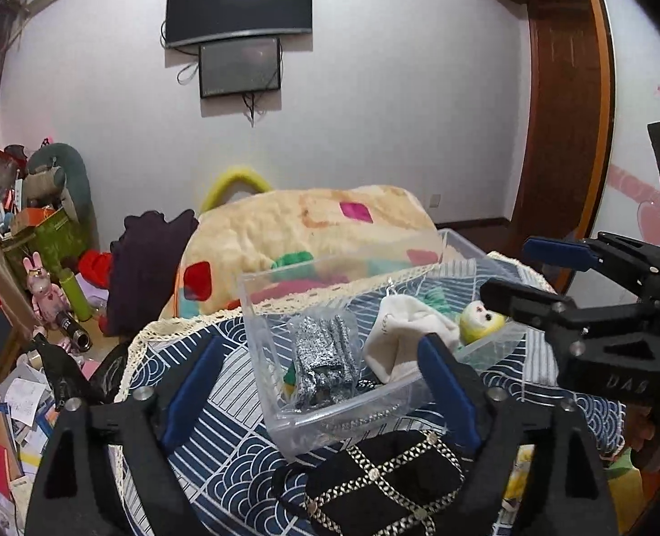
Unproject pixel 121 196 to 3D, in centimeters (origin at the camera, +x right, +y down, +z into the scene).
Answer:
(-116.6, -39.5, 120.0)

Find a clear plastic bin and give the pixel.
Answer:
(271,377)

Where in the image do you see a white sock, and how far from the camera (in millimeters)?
(400, 332), 190 millimeters

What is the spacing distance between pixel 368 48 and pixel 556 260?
5.142ft

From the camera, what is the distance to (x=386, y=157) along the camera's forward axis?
1.557 m

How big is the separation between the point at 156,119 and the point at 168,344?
1.354 metres

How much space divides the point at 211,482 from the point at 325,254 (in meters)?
0.495

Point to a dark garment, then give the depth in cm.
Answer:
[144,269], 56.0 cm

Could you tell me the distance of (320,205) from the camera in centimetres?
75.7

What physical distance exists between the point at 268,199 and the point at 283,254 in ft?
0.741

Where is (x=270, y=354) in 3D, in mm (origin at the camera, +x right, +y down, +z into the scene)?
(-59, 87, 267)

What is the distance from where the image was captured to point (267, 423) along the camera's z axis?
0.451 feet

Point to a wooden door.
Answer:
(565, 119)

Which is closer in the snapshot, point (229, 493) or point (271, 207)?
point (229, 493)

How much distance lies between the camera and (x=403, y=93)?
1.357 meters

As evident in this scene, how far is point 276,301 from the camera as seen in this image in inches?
11.27

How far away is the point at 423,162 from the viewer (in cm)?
164.4

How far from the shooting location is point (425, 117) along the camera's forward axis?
147.2 cm

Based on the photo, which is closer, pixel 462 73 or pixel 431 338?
pixel 431 338

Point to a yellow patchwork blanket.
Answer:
(312, 228)

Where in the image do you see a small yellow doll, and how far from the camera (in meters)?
[484,321], 0.243 meters

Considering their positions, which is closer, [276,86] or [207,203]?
[276,86]

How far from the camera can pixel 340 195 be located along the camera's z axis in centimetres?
82.1
